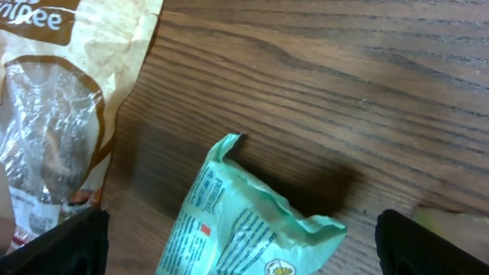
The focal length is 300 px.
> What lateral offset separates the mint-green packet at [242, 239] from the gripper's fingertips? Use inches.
left 0.1 inches
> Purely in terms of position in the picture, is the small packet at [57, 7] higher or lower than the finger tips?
higher
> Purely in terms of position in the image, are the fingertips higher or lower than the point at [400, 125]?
lower
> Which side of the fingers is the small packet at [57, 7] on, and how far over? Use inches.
left 4.5 inches
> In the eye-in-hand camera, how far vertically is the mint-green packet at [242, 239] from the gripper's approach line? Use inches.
down 1.2 inches
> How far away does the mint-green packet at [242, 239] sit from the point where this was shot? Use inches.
roughly 5.0 inches
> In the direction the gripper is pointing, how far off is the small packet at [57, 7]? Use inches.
roughly 4.5 inches
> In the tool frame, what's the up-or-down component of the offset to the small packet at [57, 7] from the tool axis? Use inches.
up 2.1 inches
